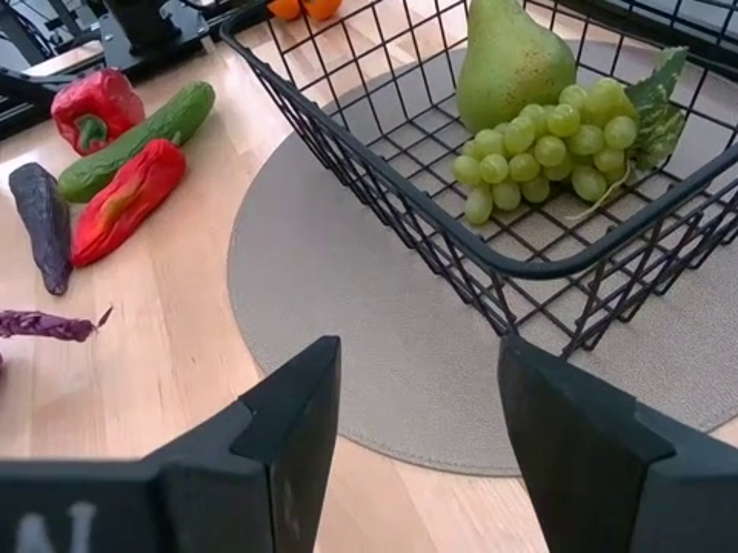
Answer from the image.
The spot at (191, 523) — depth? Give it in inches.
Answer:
That's 1.6 inches.
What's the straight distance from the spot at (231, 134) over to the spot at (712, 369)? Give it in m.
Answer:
Looks like 0.410 metres.
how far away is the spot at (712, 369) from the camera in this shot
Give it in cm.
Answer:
Around 21.3 centimetres.
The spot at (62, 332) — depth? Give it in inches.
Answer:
About 10.7 inches from the camera.
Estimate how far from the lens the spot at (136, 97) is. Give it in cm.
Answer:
Approximately 49.3 centimetres.
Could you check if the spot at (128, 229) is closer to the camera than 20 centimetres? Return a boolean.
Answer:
False
